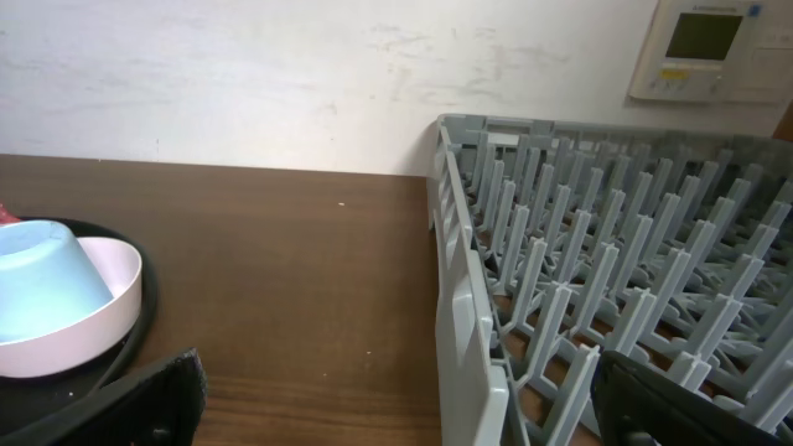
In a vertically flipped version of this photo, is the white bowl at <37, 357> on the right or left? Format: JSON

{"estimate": "left"}

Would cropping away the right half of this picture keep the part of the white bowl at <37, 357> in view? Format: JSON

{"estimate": "yes"}

